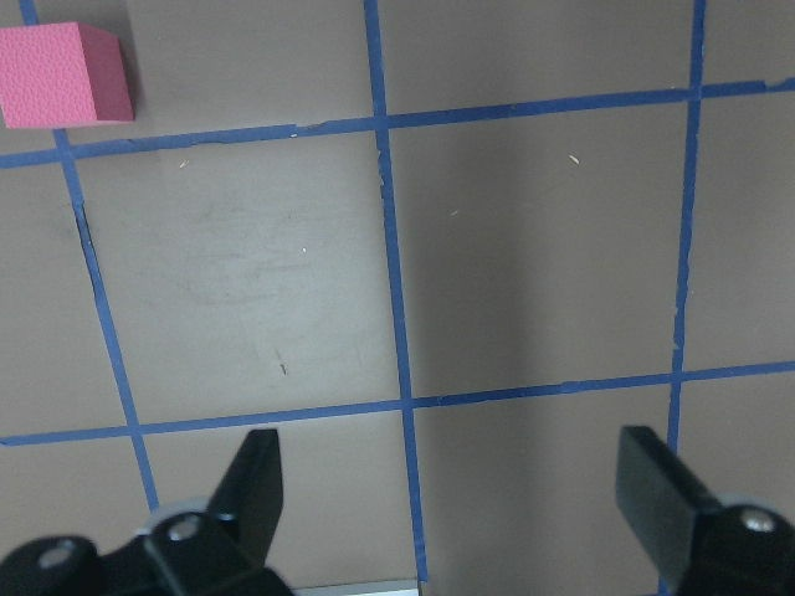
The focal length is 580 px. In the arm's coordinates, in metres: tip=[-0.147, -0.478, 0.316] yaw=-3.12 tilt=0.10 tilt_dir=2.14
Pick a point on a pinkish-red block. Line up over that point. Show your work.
Pinkish-red block: at (62, 71)
Going straight down, the gripper lands at: (410, 232)
Gap right in the image ≈ -0.219 m
Gap up in the image ≈ 0.120 m
Image right, in the arm's axes = (cos(yaw), sin(yaw)) = (cos(-3.12), sin(-3.12)) = (-1.000, -0.022)
Image up, in the arm's axes = (-sin(yaw), cos(yaw)) = (0.022, -1.000)
Move = gap right × image right + gap up × image up = -0.219 × (-1.000, -0.022) + 0.120 × (0.022, -1.000) = (0.222, -0.115) m
Goal = tip + move = (-0.147, -0.478) + (0.222, -0.115) = (0.075, -0.593) m
Length of the move = √(0.222² + (-0.115)²) = 0.250 m
Lined up before moving (within 0.02 m)? 0.250 ≥ 0.02, so no
